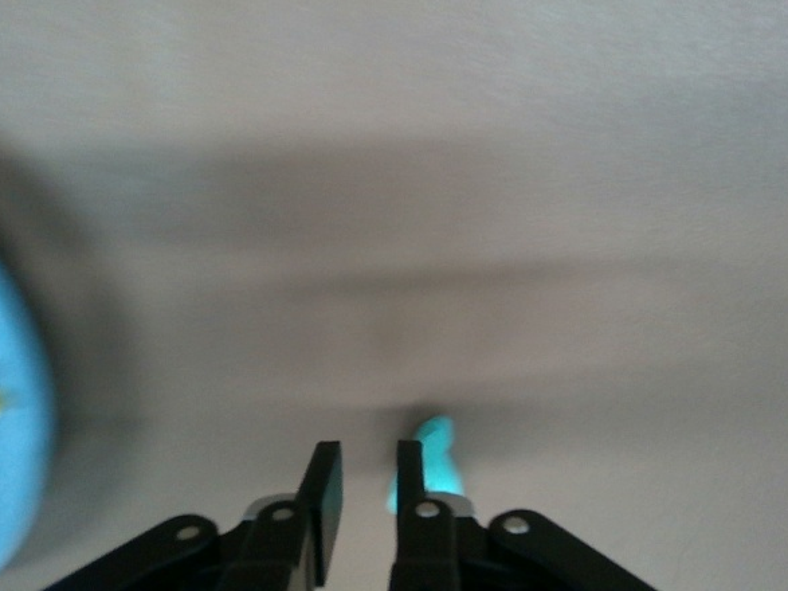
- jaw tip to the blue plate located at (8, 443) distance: 12.4 cm
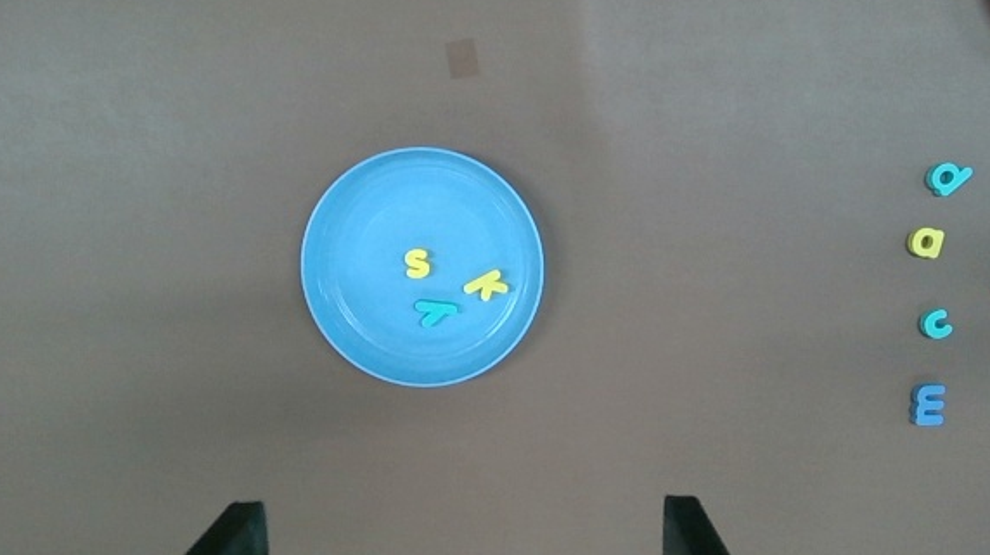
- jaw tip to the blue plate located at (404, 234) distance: 41.2 cm
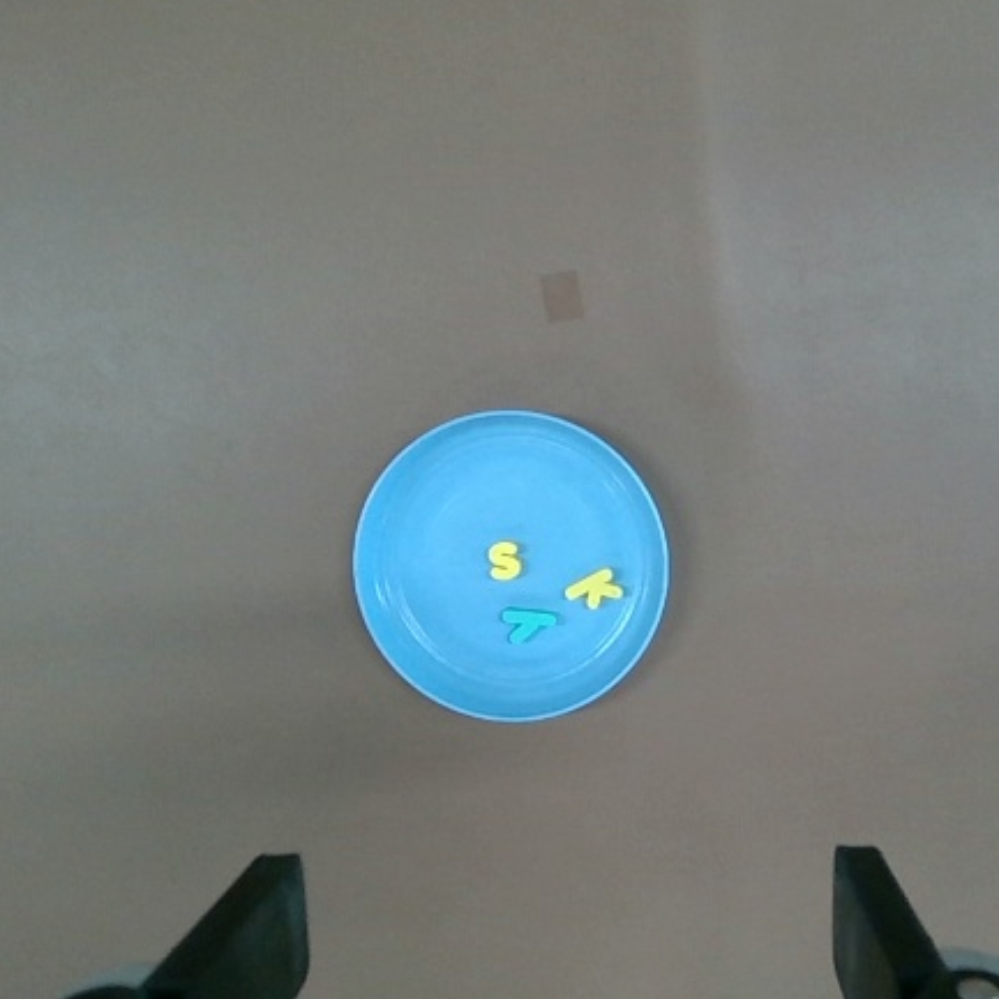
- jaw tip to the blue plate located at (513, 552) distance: 42.0 cm
